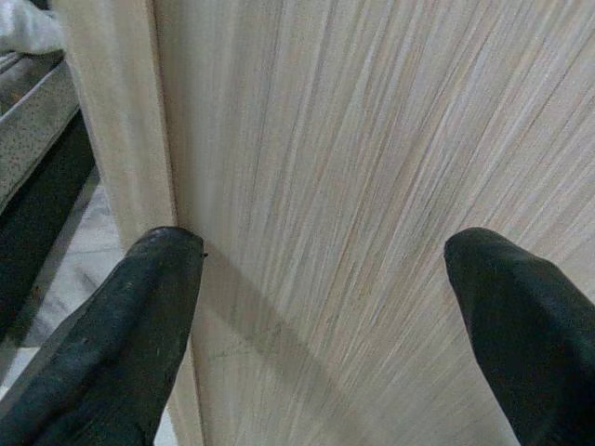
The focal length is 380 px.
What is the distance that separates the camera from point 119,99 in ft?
0.256

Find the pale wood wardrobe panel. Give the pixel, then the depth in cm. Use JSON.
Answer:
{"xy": [372, 122], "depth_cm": 8.7}

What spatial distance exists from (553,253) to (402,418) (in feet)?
0.430

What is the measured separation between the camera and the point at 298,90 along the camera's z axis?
0.268ft

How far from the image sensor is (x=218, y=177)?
0.095 meters

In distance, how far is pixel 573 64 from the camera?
8.2 cm

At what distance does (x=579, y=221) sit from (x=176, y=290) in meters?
0.115

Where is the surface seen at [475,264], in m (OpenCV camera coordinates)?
(0.041, 0.010, 0.087)

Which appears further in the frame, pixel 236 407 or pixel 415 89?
pixel 236 407

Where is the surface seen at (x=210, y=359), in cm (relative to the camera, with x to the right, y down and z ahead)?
(-3.6, 5.7, 15.6)

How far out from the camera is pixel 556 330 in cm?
6.1

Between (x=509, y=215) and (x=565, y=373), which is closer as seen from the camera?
(x=565, y=373)

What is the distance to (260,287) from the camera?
12.5 cm

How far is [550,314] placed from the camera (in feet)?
0.205

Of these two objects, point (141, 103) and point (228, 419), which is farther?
point (228, 419)

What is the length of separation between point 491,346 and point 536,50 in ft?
0.208

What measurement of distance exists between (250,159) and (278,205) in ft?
0.052

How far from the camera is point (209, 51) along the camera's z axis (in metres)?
0.076
